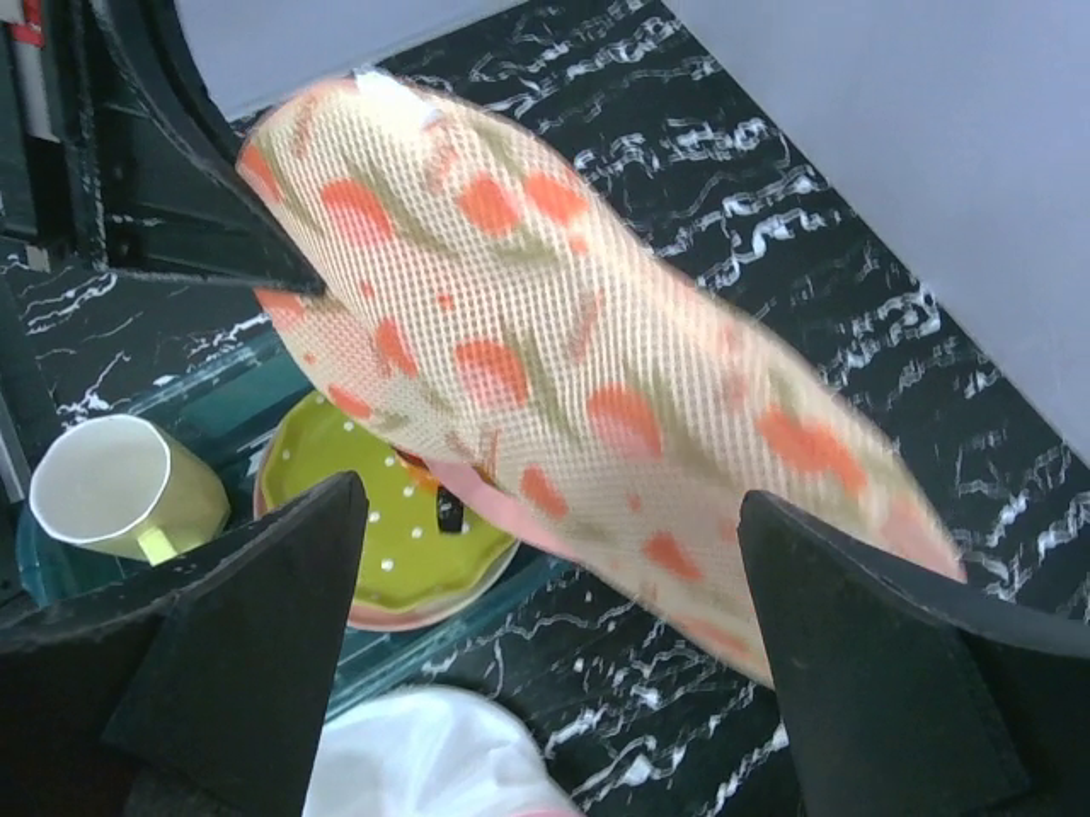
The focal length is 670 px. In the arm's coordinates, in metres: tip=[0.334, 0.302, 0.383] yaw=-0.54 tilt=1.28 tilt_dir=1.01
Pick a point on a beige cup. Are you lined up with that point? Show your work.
Beige cup: at (120, 489)
Where the gripper would land if it went straight down: (525, 642)
Offset right in the image: about -0.259 m
Offset up in the image: about 0.085 m
Image right, in the arm's axes = (cos(yaw), sin(yaw)) = (cos(-0.54), sin(-0.54)) = (0.858, -0.514)
Image up, in the arm's axes = (-sin(yaw), cos(yaw)) = (0.514, 0.858)
Move = offset right * image right + offset up * image up = -0.259 * (0.858, -0.514) + 0.085 * (0.514, 0.858) = (-0.179, 0.206) m
Target = tip + move = (0.334, 0.302) + (-0.179, 0.206) = (0.155, 0.508) m
Length of the move = sqrt((-0.179)^2 + 0.206^2) = 0.273 m
Lined up (within 0.02 m)? 0.273 >= 0.02, so no
